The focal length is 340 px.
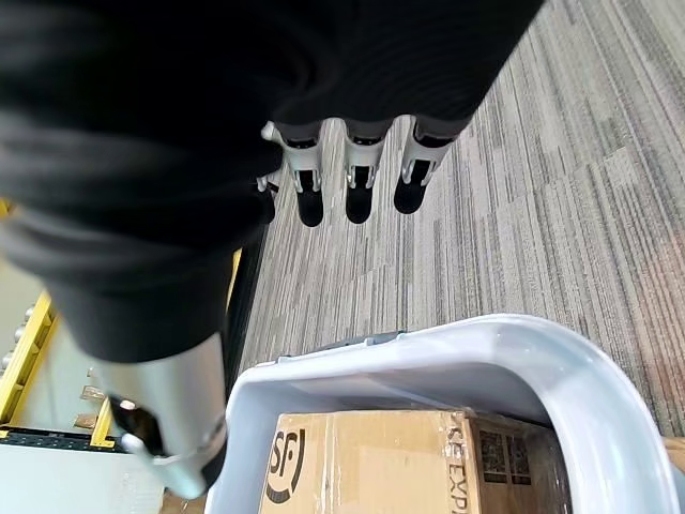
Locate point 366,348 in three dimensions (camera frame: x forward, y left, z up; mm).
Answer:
(184, -22, -41)

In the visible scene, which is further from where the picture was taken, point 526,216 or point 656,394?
point 526,216

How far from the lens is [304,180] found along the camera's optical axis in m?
0.16

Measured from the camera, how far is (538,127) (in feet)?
2.14

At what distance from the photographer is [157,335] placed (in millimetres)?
65

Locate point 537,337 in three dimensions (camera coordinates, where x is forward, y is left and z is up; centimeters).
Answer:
(11.5, -7.2, -2.2)

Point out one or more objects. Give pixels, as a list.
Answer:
- printed cardboard box [429, 460]

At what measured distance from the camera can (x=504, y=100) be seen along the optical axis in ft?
2.45

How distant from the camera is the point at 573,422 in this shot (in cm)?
10.5

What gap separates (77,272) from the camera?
0.175ft

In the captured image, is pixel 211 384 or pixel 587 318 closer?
pixel 211 384

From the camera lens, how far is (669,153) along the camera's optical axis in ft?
1.52

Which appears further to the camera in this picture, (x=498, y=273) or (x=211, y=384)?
(x=498, y=273)

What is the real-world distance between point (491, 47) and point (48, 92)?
0.248 feet

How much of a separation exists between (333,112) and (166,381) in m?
0.07

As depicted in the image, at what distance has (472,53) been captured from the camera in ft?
0.22

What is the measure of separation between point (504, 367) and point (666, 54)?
0.69 metres

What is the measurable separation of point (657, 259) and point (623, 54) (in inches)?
14.51
